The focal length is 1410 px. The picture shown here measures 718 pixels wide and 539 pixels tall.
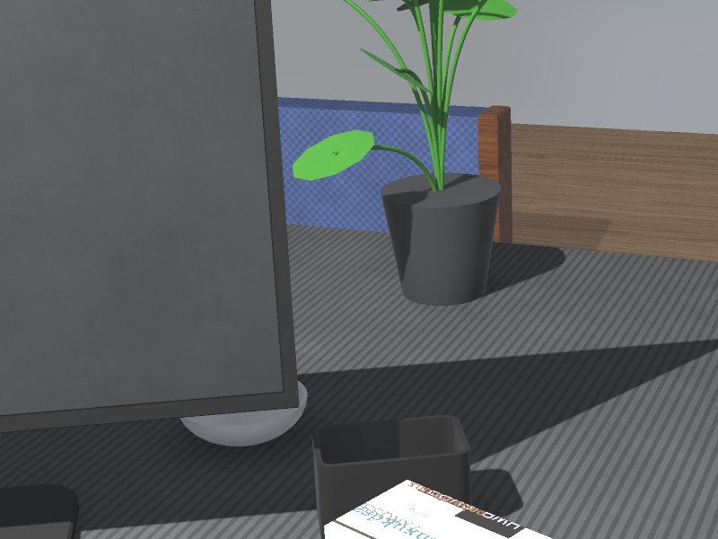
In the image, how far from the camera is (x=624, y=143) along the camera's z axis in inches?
208.77

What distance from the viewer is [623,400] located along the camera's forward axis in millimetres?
1022

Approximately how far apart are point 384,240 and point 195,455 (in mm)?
470

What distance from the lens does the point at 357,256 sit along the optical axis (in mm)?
1351

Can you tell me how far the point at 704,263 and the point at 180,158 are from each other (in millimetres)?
662

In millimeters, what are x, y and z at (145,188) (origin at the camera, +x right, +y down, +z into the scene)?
(-117, -45, 773)

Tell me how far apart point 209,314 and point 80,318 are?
0.073 metres

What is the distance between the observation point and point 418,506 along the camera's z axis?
2.401ft

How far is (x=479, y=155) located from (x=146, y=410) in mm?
1558

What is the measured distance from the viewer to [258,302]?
80.1 cm

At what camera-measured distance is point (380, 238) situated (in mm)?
1399

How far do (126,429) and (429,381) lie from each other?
0.754 feet

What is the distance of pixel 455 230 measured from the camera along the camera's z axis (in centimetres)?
118.2

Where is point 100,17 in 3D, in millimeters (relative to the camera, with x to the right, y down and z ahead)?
(-136, -132, 741)

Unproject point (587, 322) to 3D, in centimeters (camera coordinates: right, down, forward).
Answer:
(18.9, 4.4, 116.4)

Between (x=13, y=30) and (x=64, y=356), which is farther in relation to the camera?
(x=64, y=356)

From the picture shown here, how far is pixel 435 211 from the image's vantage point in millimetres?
1173

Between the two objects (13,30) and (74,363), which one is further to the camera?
(74,363)

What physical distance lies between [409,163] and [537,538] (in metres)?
2.366

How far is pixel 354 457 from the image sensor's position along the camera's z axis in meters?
0.889
